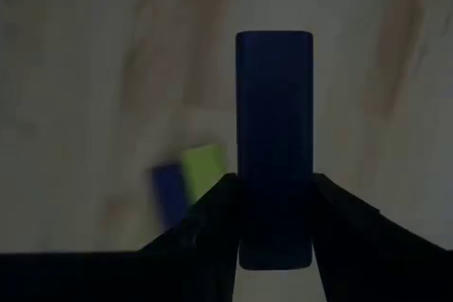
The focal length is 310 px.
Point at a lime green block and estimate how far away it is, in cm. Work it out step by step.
Position in the image: (203, 165)
Edges: (184, 177), (224, 168)
Span in the image = √((224 - 184)² + (177 - 168)²) = 41 px
True span ≈ 2.7 cm
Depth = focal length × true span / span in the image = 310 × 2.7 / 41 = 20.4 cm
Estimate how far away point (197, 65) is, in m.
0.21
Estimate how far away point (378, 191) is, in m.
0.21
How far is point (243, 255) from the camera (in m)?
0.10
